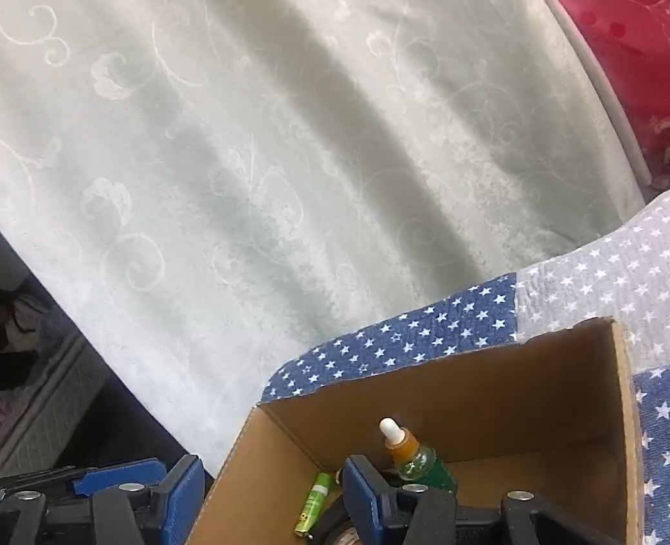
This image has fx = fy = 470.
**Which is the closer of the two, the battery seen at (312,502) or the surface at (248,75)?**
It's the battery seen at (312,502).

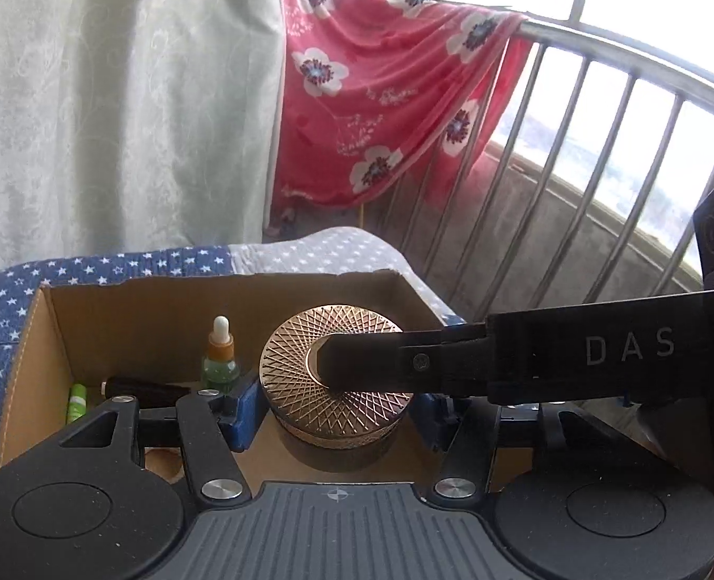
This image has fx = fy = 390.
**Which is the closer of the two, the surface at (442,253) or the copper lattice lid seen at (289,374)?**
It's the copper lattice lid seen at (289,374).

